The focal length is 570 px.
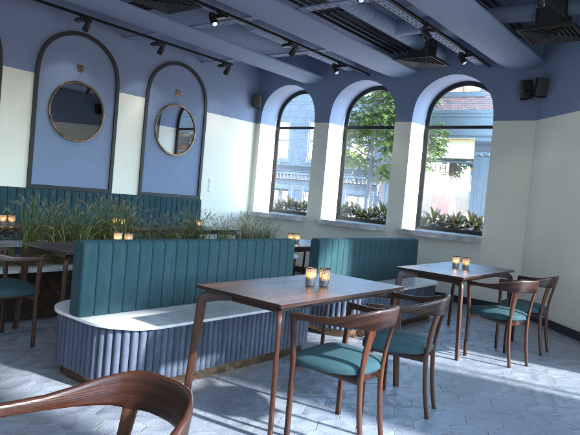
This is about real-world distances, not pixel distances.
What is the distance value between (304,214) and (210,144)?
7.21ft

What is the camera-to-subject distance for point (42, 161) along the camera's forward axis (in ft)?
25.8

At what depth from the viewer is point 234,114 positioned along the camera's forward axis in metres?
10.6

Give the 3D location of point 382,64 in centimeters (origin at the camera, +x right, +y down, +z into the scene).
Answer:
(137, -225, 840)

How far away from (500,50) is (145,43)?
207 inches

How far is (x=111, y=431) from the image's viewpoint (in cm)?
314

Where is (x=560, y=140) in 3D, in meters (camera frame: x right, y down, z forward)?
(3.41, -0.98, 7.19)

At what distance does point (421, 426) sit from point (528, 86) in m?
5.75

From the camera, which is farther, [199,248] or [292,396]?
[199,248]

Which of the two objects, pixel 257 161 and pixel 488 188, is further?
pixel 257 161

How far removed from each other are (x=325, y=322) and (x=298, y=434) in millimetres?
721

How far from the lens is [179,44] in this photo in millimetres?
9468

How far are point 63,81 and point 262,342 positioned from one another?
533 centimetres

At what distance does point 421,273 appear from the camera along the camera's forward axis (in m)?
5.62

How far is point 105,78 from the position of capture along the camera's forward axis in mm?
8476

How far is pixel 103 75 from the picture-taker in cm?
845

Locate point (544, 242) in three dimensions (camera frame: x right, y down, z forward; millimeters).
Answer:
(3287, 322, 7381)

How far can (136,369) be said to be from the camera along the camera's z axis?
3.69 metres

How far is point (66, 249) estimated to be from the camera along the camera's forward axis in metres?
4.74

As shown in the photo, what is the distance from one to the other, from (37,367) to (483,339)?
4392 millimetres

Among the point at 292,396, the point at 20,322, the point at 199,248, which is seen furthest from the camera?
the point at 20,322

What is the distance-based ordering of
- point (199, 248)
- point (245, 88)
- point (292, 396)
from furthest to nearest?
point (245, 88)
point (199, 248)
point (292, 396)

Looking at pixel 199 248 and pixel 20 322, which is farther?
pixel 20 322
